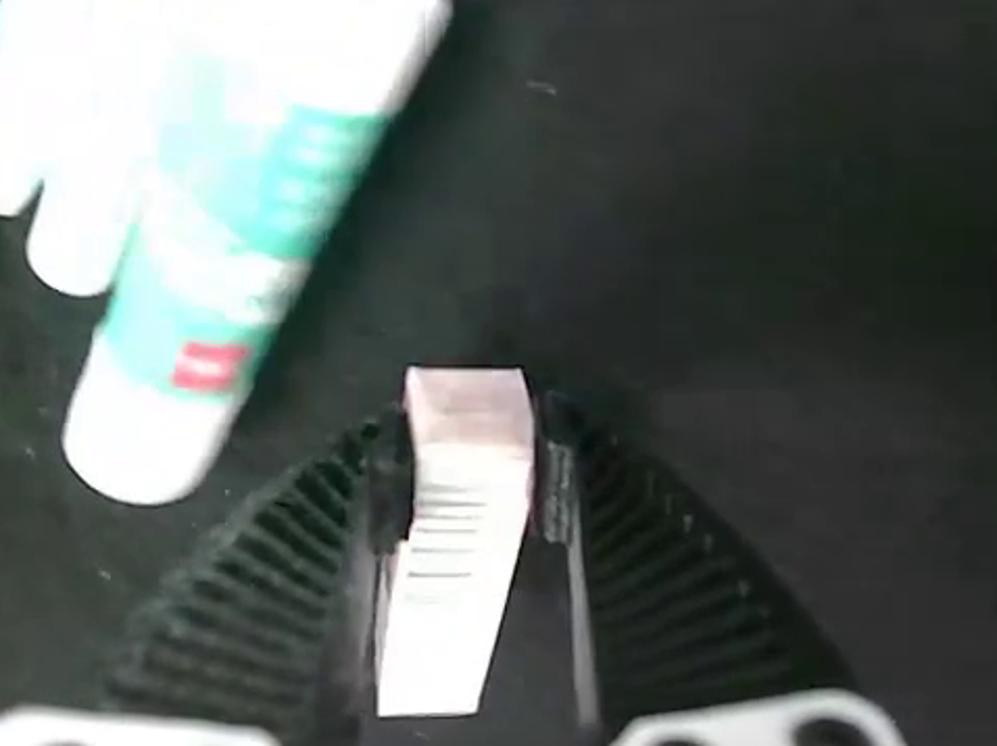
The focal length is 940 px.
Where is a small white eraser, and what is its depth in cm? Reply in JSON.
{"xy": [472, 417], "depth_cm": 12.4}
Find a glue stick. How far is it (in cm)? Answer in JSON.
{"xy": [309, 30], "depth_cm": 10.2}
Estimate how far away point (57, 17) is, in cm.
11.1
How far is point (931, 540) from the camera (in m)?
0.15
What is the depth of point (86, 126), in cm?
11.8
